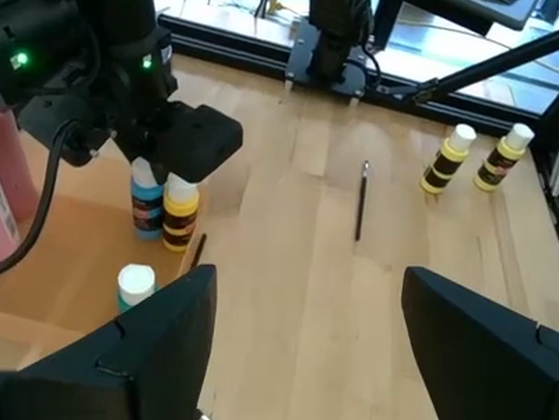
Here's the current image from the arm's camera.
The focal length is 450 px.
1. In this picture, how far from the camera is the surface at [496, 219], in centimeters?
The camera is 61.7 centimeters from the surface at [496, 219].
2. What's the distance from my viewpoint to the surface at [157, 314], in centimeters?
Somewhere near 7.7 centimeters.
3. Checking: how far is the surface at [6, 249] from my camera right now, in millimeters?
It's roughly 426 millimeters from the lens.
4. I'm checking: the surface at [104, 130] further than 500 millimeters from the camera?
no
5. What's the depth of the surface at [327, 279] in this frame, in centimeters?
49.9 centimeters or so.
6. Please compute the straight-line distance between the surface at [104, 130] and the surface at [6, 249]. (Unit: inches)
roughly 7.9 inches
